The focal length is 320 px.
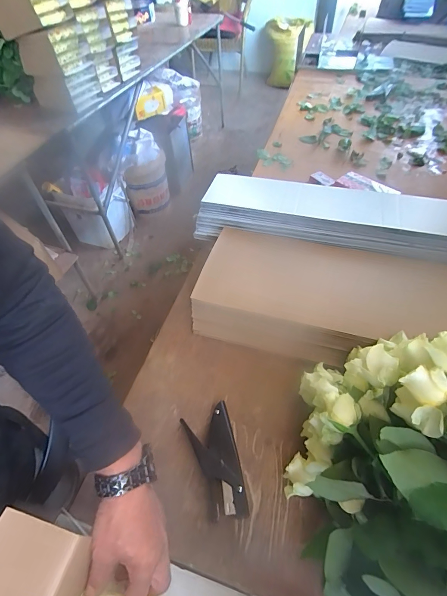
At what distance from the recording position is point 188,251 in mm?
1780

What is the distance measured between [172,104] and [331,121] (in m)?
1.304

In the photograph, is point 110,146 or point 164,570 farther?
point 110,146

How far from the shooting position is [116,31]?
4.234 ft

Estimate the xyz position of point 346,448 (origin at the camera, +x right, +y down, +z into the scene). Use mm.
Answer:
(156, 192, 411)

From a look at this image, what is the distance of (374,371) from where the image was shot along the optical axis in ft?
1.265

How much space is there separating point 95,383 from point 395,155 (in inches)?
44.42

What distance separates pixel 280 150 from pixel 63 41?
0.828 meters

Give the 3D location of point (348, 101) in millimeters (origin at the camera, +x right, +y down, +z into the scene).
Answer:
(483, -762, 1247)

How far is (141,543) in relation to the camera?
12.55 inches

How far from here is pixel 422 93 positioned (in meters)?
1.317

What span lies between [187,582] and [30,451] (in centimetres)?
24.0

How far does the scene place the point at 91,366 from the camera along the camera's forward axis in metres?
0.339

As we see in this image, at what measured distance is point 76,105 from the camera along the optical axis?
1.294 m

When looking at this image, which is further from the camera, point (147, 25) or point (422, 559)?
point (147, 25)

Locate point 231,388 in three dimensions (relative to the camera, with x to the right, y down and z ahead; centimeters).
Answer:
(1.4, 15.1, 53.7)

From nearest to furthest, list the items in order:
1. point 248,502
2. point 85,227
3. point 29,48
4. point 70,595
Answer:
point 70,595
point 248,502
point 29,48
point 85,227

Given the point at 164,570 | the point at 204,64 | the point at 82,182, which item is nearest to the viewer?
the point at 164,570

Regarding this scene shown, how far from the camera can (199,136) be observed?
2410 mm

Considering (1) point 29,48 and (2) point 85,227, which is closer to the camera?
(1) point 29,48

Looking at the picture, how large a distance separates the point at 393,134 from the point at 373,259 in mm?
717

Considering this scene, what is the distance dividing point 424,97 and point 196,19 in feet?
4.703

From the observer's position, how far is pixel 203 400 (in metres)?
0.530
